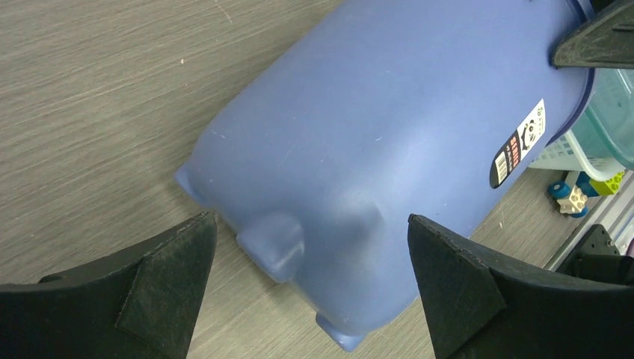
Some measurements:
Q: Do you think the spot at (251, 201) or the spot at (606, 262) is closer to the camera?
A: The spot at (251, 201).
Q: Camera distance of the container at (373, 135)? (in mm)
A: 181 millimeters.
Q: The spot at (140, 53) or the spot at (532, 324), which one's closer?
A: The spot at (532, 324).
Q: distance from camera to the spot at (623, 194)? (in mm)
A: 599 millimeters.
Q: Which has the larger distance to the camera, the spot at (521, 115) or the spot at (286, 301)?
A: The spot at (286, 301).
